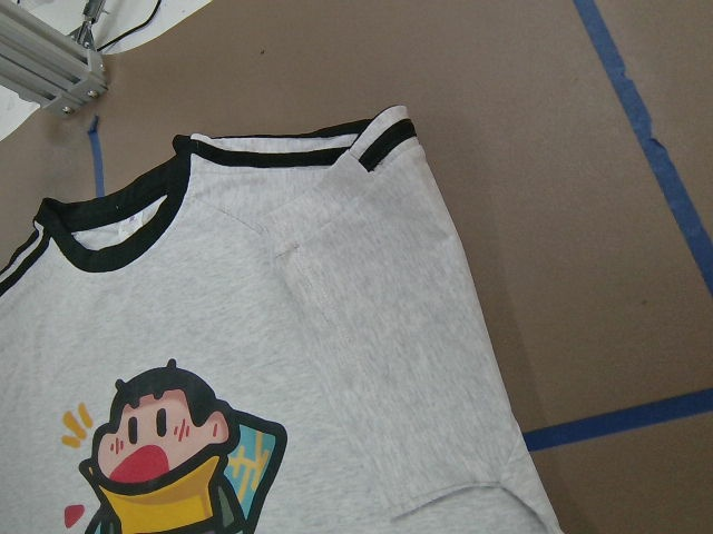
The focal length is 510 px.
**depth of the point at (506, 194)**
30.4 cm

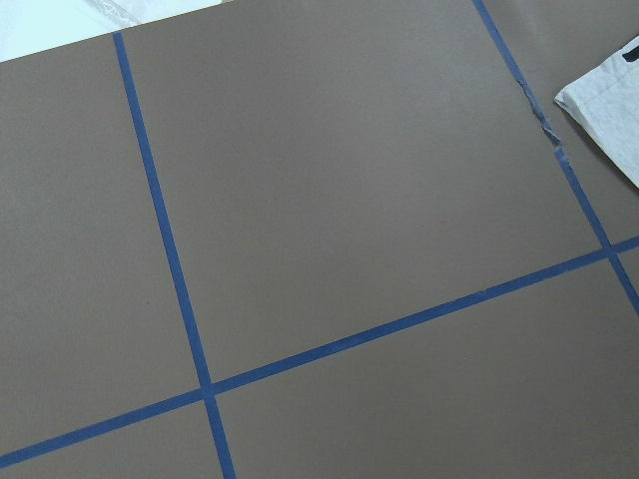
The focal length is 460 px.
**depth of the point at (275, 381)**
41.4 cm

